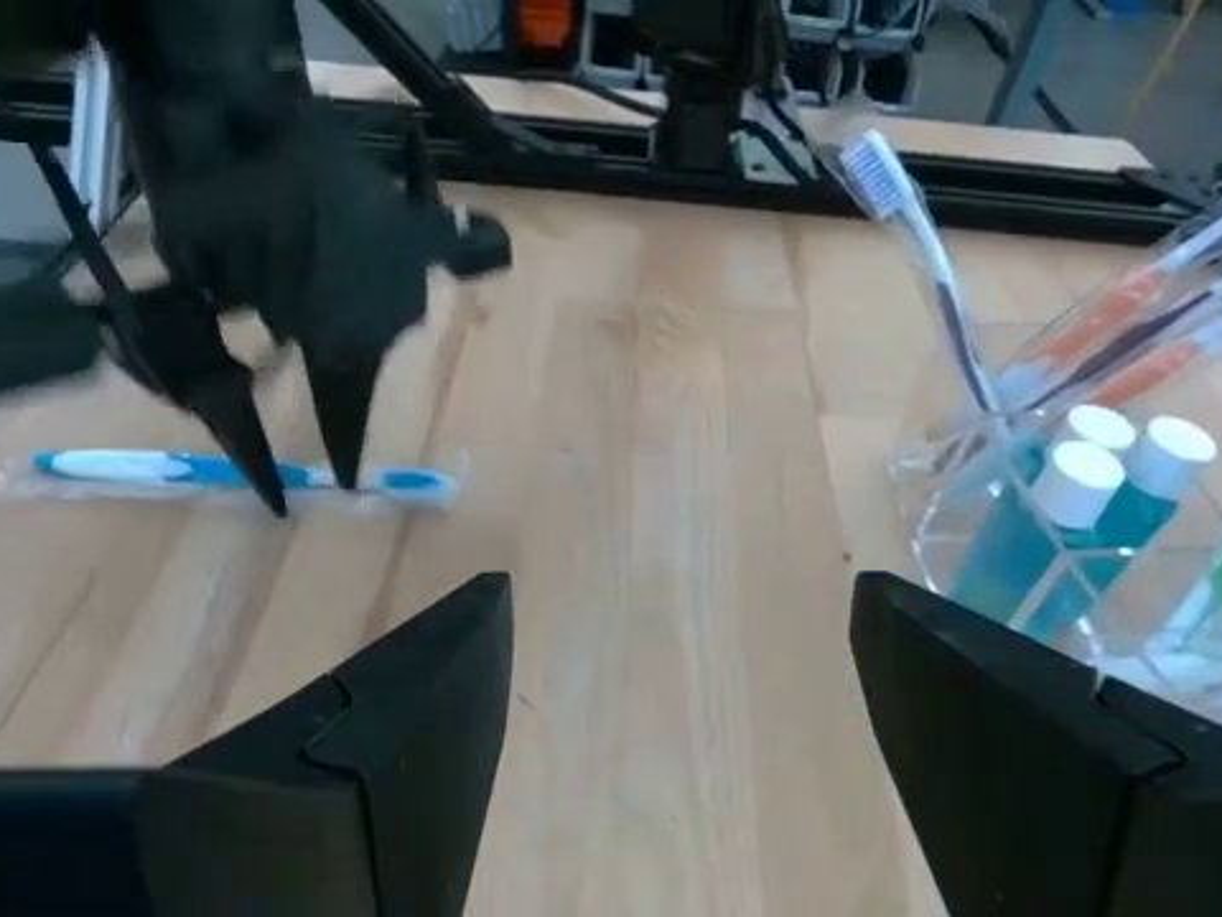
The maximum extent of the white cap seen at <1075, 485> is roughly 2.9 cm.
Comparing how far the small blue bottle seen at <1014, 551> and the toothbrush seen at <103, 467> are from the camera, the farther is the toothbrush.
